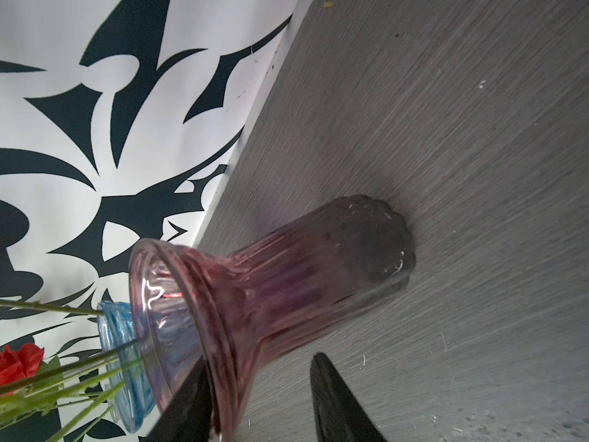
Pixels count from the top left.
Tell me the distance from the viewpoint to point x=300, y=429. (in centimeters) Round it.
37 cm
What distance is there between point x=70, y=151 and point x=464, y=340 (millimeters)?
435 mm
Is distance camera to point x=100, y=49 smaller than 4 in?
no
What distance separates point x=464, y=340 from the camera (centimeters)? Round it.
23 cm
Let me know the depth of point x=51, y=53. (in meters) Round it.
0.19 m
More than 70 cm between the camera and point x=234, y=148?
no
